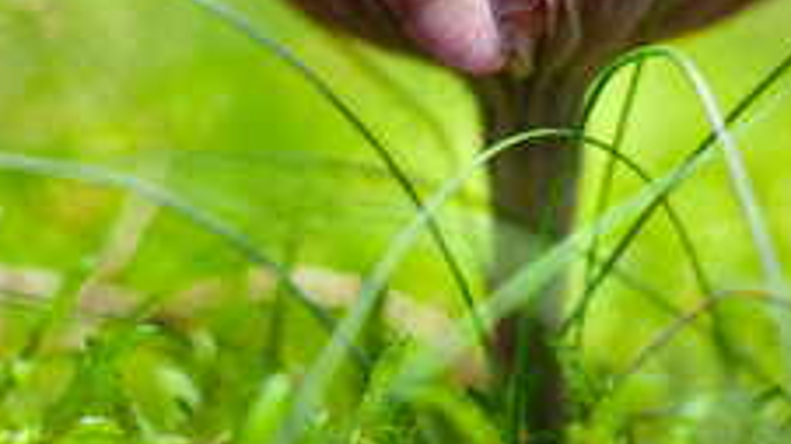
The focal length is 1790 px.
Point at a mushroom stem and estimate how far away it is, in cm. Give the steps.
Location: (526, 228)
Edges: (523, 78), (537, 442)
Span in pixels = √((537 − 523)² + (442 − 78)²) = 364 px
Actual span ≈ 2.4 cm
Depth = focal length × actual span / span in pixels = 1790 × 2.4 / 364 = 11.8 cm
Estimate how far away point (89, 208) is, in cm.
15.9
